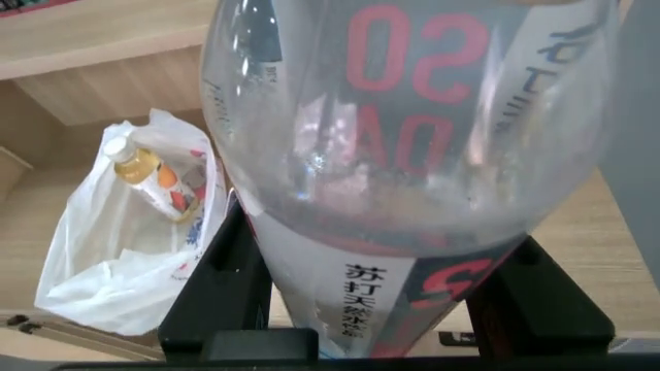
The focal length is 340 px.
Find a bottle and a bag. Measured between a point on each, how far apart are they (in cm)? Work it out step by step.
Bottle: pixel (142, 170), depth ≈ 51.6 cm
Bag: pixel (125, 256), depth ≈ 48.1 cm
Offset across the image ≈ 12.4 cm
Depth offset = 51.6 − 48.1 = 3.5 cm
Straight-line distance = √(offset across the image² + depth offset²) = √(12.4² + 3.5²) = 12.9 cm
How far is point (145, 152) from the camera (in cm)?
52.4
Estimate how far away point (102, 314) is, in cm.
46.7
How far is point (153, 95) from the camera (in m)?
0.770
